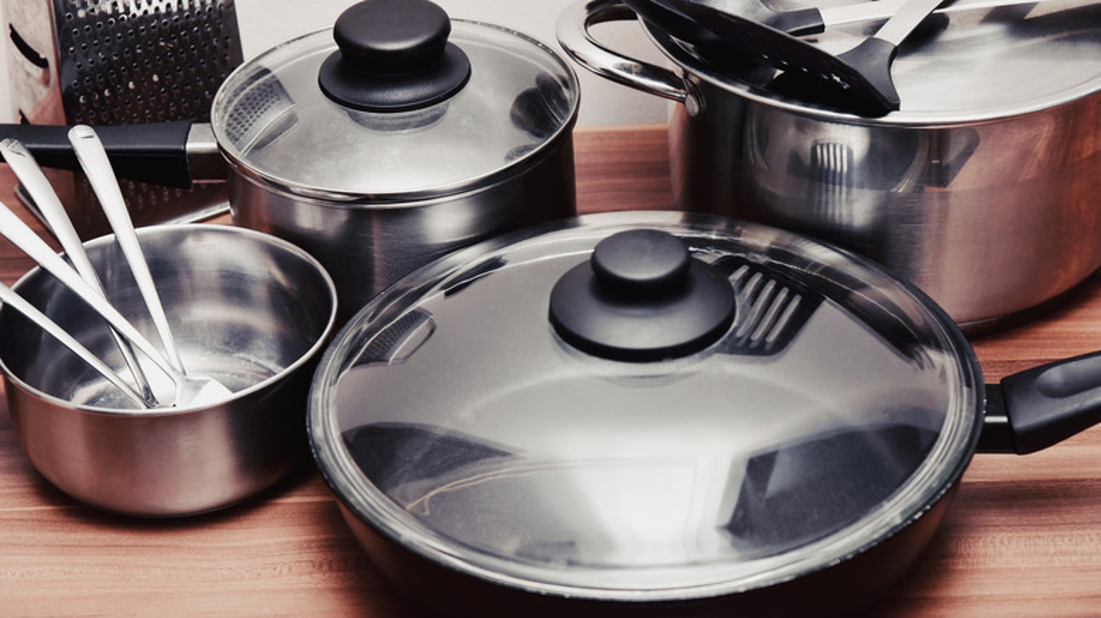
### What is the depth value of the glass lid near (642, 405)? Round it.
68 centimeters

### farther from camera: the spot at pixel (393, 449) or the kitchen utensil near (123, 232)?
The kitchen utensil near (123, 232)

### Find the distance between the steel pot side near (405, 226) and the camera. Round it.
78 centimeters

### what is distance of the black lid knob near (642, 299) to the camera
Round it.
70 centimeters

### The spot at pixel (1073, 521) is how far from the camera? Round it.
74 centimeters

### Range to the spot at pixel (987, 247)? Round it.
78 centimeters

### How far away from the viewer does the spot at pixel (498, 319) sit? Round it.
73 centimeters

